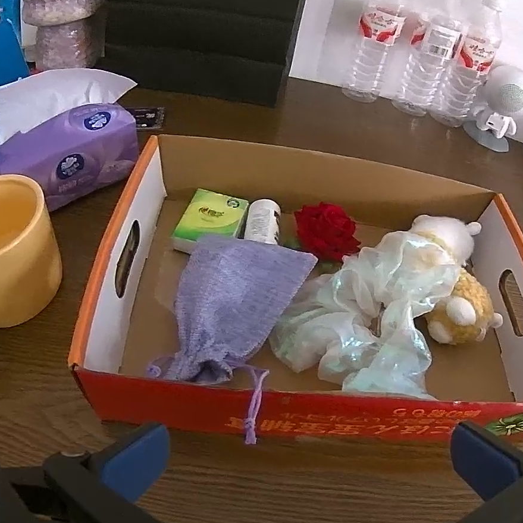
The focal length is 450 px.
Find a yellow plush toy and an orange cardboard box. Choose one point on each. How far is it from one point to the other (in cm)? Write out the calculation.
Yellow plush toy: pixel (464, 315), depth: about 32.0 cm
Orange cardboard box: pixel (508, 382), depth: about 35.4 cm
Gap across the image: about 7.9 cm
Depth gap = 35.4 - 32.0 = 3.4 cm
Total distance = sqrt(gap across the image^2 + depth gap^2) = sqrt(7.9^2 + 3.4^2) = 8.6 cm
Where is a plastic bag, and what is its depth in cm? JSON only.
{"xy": [349, 320], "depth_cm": 29.8}
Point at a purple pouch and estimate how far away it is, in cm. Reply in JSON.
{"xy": [88, 146], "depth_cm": 33.5}
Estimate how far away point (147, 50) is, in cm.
48.1
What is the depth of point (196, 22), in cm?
45.1
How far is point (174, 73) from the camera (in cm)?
50.8
